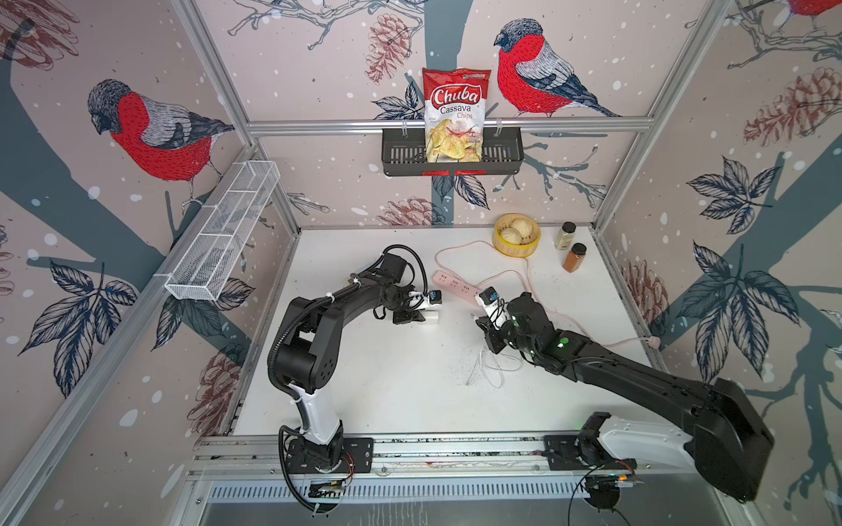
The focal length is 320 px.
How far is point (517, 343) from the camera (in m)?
0.679
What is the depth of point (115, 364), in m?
0.532
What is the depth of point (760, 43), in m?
0.653
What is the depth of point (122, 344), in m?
0.547
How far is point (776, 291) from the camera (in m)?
0.637
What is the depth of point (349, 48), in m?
0.821
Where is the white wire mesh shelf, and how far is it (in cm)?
(212, 253), 74.5 cm
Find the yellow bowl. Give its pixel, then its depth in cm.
(517, 236), 111.6 cm
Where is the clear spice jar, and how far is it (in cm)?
(563, 242), 112.0 cm
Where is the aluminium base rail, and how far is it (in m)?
(440, 469), 0.734 m
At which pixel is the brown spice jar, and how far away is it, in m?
(572, 261), 1.064 m
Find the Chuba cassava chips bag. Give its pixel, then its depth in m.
(454, 98), 0.863 m
